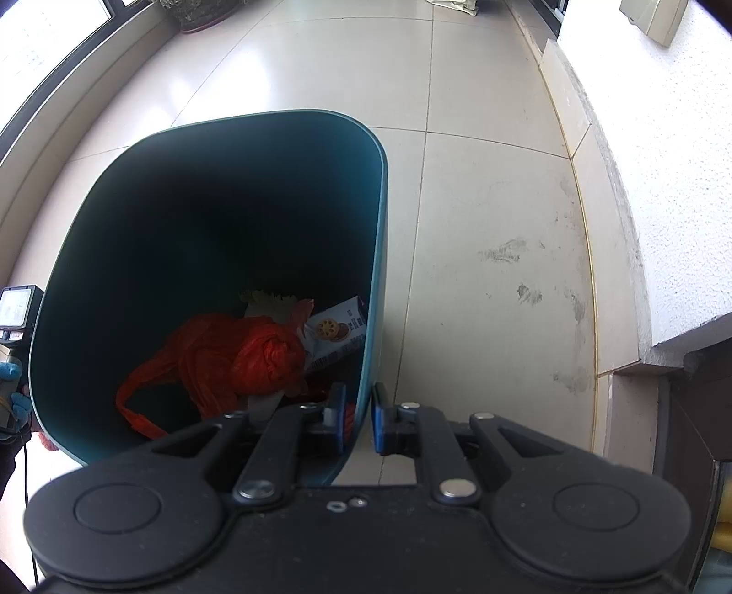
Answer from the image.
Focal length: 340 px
**Question:** please estimate depth for the point at 418,396
Answer in centimetres.
**Answer:** The depth of the point at 418,396 is 39.1cm.

**Question:** How far off is the point at 136,186 from whoever took this picture? Answer in centimetres.
**Answer:** Judging by eye, the point at 136,186 is 19.2cm from the camera.

**Question:** Out of the point at 249,220 and the point at 392,300, which one is the farther away?
**Answer:** Checking the point at 249,220 against the point at 392,300, the farther from the camera turns out to be the point at 392,300.

**Question:** Determine whether the point at 239,182 is located at a distance greater than 11cm from the camera.
**Answer:** Yes

**Question:** What depth does the camera see the point at 444,356 at? Answer in centimetres.
**Answer:** The depth at the point at 444,356 is 40.5cm.

**Question:** distance the point at 418,396 and the point at 249,220
Answer in centimetres.
**Answer:** The 3D distance between the point at 418,396 and the point at 249,220 comes to 27.2cm.

